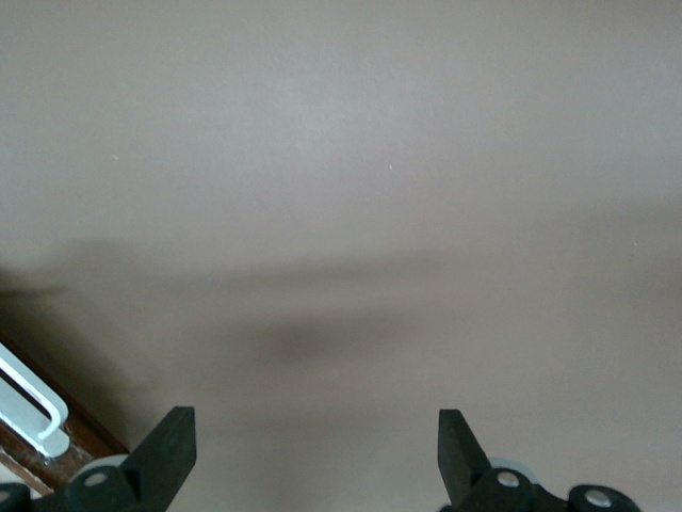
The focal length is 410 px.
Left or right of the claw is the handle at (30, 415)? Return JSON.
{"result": "left"}

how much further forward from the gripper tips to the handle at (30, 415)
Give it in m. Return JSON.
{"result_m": 0.208}

